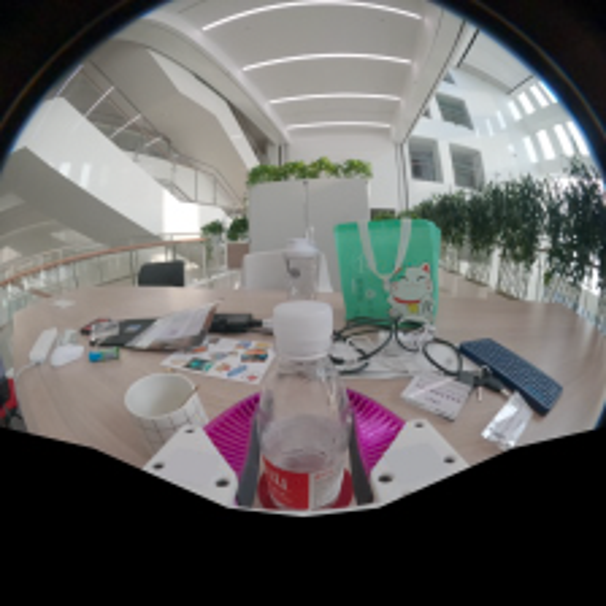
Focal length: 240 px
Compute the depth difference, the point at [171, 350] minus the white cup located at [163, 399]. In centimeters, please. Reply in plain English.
Measured from the camera, the point at [171, 350] sits behind the white cup located at [163, 399] by 21.7 centimetres.
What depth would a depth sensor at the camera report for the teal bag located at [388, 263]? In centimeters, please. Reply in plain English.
The range from the camera to the teal bag located at [388, 263] is 49.8 centimetres.
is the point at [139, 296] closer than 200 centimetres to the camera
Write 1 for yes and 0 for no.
1
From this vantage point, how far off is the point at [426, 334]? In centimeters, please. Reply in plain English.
The point at [426, 334] lies at roughly 41.8 centimetres from the camera.
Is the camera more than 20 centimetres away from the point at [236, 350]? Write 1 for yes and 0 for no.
1
